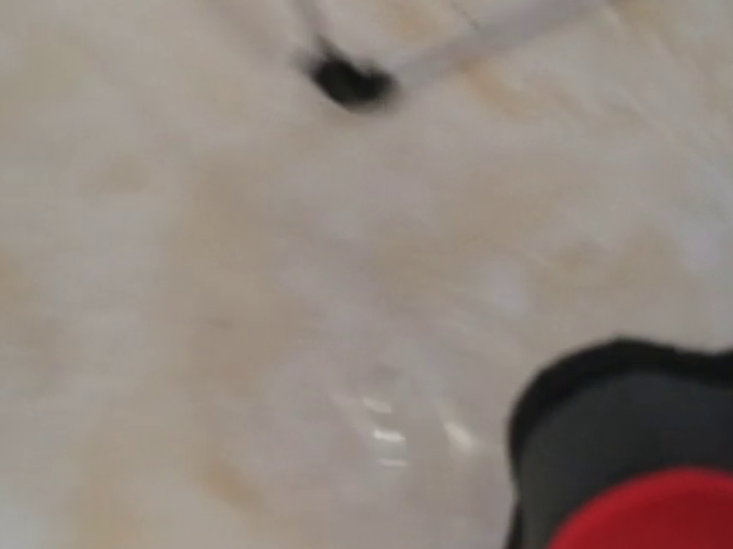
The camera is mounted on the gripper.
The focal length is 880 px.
### Using depth, how far is the point at <304, 35> from the point at <306, 48>? Tell me briefly.
About 0.2 in apart.

### is the point at <133, 30> nearer to camera compared to the point at <239, 460>
Yes or no?
No

### Can you tell how far the point at <392, 11> is from the camera? Tell me briefly.
Maybe 9.7 in.

### What depth would a depth sensor at the camera report for the point at <289, 326>? Tell me briefly.
Roughly 8.6 in.

### Guess how far the point at <304, 35> is from the lens. Tell me briefly.
Close to 9.7 in.

